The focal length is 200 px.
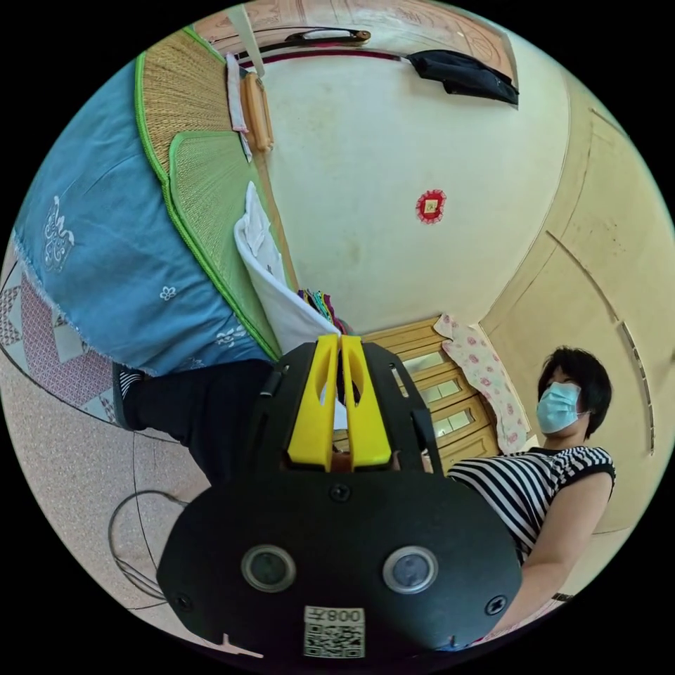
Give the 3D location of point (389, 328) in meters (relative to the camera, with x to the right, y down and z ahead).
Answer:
(0.774, -0.242, 2.995)

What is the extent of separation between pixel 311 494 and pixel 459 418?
9.088ft

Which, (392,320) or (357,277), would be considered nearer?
(357,277)

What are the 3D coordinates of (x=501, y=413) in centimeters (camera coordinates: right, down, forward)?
(206.5, 88.2, 190.8)

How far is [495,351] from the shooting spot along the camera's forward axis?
2.971m

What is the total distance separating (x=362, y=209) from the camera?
4.718 ft

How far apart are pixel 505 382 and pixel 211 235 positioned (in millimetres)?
3306

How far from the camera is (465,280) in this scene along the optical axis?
230.6 cm

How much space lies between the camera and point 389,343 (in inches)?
111.07

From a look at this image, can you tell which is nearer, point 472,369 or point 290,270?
point 290,270

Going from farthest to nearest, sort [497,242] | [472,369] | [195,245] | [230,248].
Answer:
1. [472,369]
2. [497,242]
3. [230,248]
4. [195,245]

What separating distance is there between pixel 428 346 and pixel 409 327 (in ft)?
1.393

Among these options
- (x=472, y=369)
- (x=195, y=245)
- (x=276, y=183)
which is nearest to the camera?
(x=195, y=245)

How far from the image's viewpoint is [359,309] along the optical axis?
2.523m

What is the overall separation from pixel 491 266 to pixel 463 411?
6.574 ft

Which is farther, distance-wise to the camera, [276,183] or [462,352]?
[462,352]

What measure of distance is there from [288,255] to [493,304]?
11.362 ft

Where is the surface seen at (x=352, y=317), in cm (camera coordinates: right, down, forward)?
(18.0, -36.0, 262.8)

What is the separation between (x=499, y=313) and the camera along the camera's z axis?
276.0cm

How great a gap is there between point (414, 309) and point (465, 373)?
45.00 inches

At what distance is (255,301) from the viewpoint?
515 mm

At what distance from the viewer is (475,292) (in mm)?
2534

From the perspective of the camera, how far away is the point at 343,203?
1.375 m
